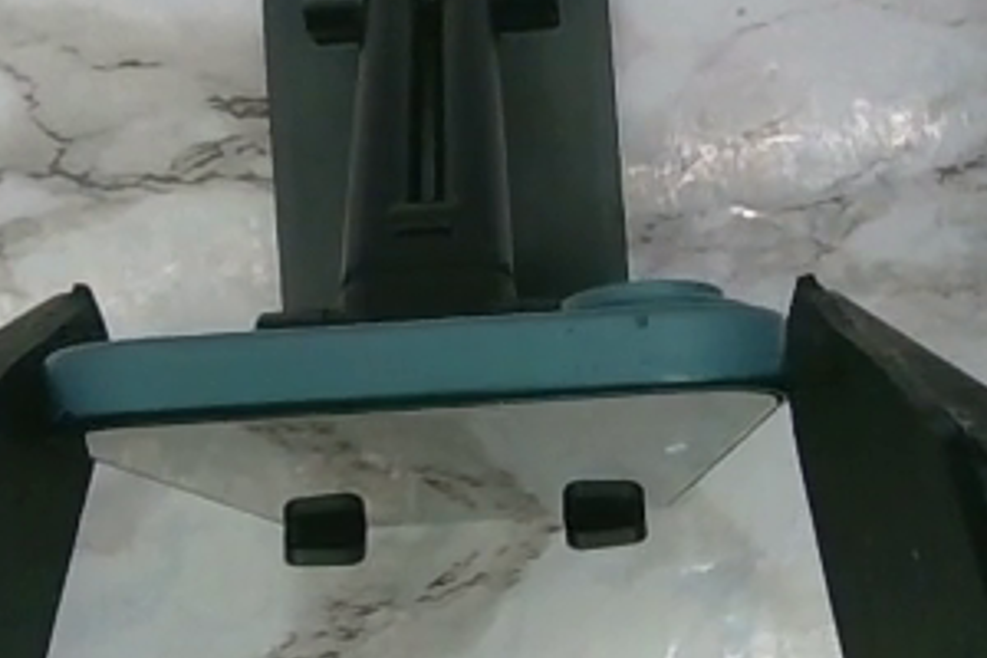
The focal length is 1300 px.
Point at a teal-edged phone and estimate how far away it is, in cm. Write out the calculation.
Pixel: (426, 366)
Endpoints: (92, 439), (778, 383)
Apparent size = √((778 − 92)² + (439 − 383)²) = 688 px
Actual size ≈ 6.4 cm
Distance = focal length × actual size ÷ apparent size = 1300 × 6.4 ÷ 688 = 12.1 cm
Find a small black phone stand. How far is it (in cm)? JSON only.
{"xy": [439, 129], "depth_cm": 21.4}
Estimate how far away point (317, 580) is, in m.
0.27
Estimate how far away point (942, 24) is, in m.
0.27
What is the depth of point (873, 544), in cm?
11.3
